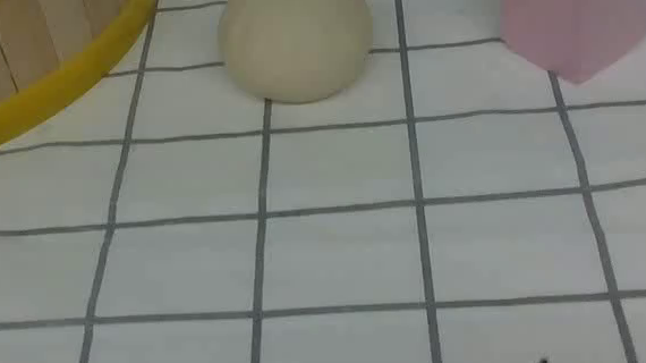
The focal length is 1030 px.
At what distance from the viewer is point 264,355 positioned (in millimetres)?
282

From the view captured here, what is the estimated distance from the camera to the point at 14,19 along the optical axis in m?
0.337

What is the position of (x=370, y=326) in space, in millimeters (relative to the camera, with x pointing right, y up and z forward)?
(13, -40, 286)

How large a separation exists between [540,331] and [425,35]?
138 mm

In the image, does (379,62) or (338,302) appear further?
(379,62)

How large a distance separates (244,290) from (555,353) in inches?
3.49

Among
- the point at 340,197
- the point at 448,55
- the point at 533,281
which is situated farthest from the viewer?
the point at 448,55

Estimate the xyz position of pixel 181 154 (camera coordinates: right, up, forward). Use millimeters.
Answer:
(-48, 9, 347)

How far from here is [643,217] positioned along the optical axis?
304mm

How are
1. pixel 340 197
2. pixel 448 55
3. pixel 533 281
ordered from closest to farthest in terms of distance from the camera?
1. pixel 533 281
2. pixel 340 197
3. pixel 448 55

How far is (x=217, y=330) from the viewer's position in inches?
11.42

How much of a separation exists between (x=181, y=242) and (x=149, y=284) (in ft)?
0.061

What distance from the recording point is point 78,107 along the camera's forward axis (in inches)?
14.63

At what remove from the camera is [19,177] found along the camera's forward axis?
348 millimetres

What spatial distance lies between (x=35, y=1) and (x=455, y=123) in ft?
0.476

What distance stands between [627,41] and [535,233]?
8.9cm

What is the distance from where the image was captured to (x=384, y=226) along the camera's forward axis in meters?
0.312

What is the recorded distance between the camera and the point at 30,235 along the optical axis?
327 mm

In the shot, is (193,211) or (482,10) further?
(482,10)

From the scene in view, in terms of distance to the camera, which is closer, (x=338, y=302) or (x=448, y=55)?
(x=338, y=302)

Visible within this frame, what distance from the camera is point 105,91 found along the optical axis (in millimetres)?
377

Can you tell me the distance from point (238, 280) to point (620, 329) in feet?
0.350

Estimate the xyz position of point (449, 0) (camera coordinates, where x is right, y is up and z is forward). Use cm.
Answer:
(4.7, 6.8, 39.2)
